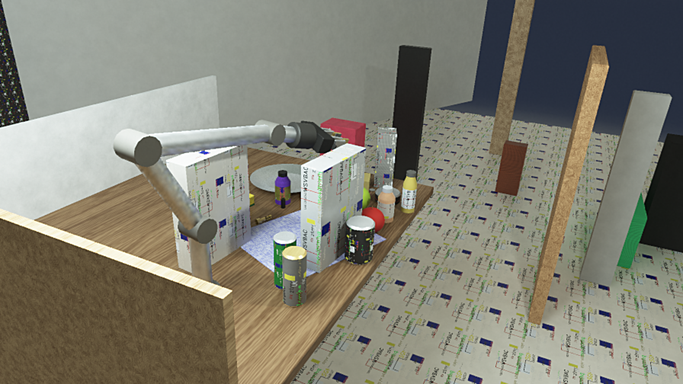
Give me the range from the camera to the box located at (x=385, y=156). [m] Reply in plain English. 1.67 metres from the camera.
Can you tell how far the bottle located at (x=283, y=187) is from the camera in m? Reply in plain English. 1.53 metres or so.
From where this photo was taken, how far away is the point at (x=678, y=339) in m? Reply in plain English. I'd say 2.18 metres.
